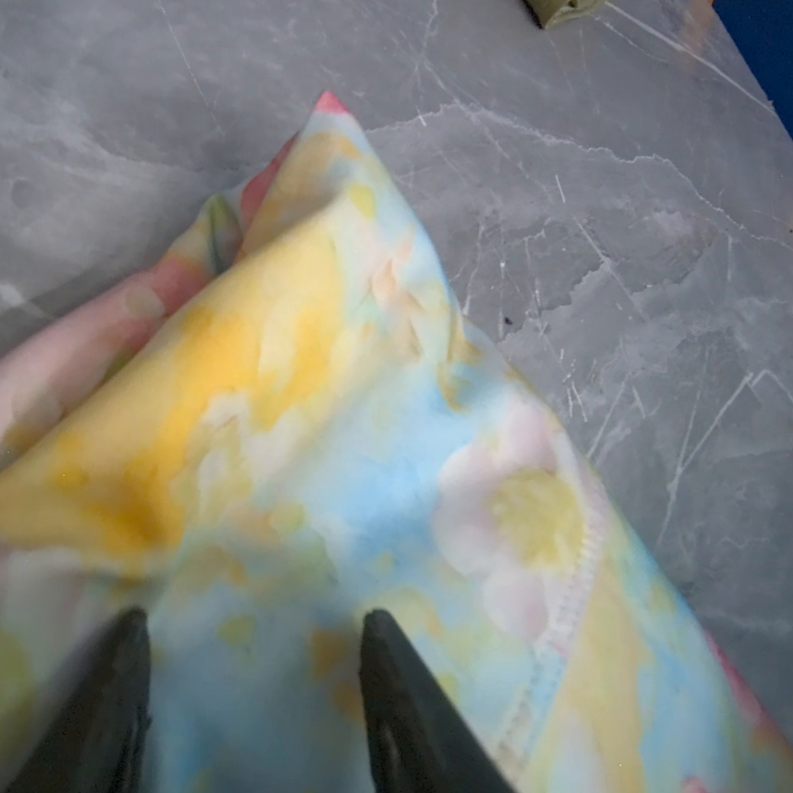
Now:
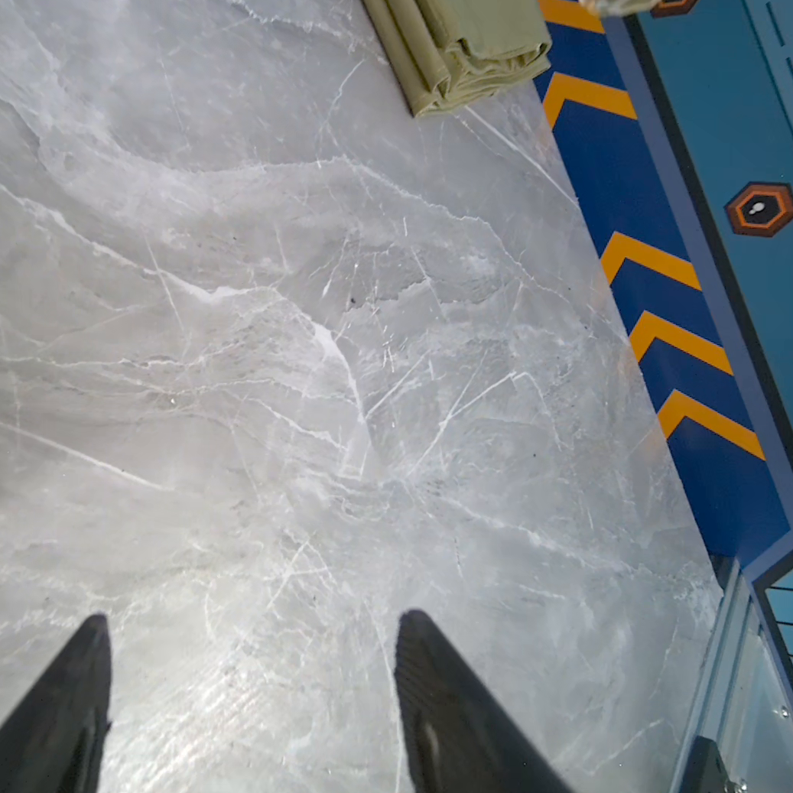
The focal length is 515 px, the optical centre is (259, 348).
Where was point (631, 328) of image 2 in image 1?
out of view
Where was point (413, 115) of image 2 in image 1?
[541, 24]
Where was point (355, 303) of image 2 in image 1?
[512, 323]
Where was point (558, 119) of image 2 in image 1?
[717, 1]
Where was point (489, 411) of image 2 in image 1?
[731, 445]
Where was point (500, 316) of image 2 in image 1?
[714, 294]
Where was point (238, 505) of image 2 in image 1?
hidden
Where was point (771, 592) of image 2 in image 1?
out of view
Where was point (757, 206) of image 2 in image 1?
out of view
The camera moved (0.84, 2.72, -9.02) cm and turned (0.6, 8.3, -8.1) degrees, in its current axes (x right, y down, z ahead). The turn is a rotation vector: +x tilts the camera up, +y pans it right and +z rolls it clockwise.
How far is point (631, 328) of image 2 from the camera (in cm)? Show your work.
Match in image 1: out of view, so can't triangulate
Estimated depth: about 54.8 cm
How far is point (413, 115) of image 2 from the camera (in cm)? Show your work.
Match in image 1: (541, 24)
Lens distortion: small, but non-square pixels can throw off triangulation
Estimated depth: about 34.6 cm
